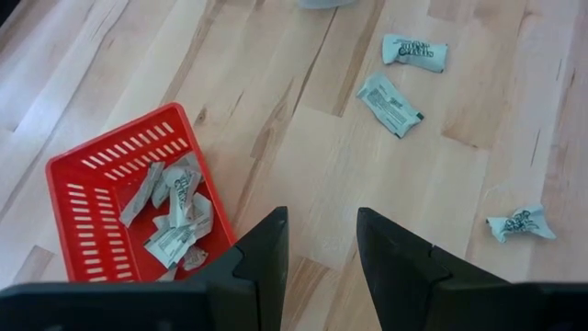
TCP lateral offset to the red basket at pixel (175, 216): 11 centimetres left
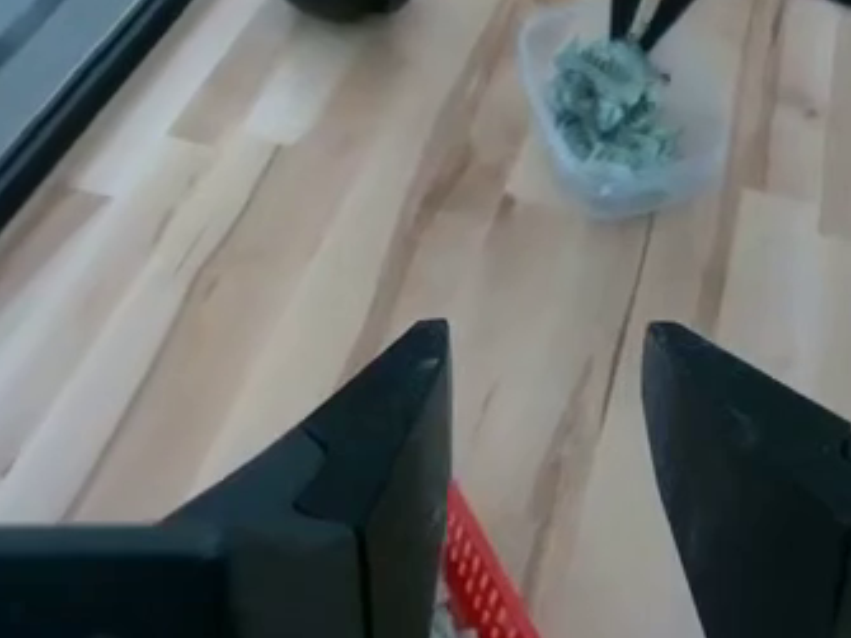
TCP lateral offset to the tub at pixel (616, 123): 7 centimetres right
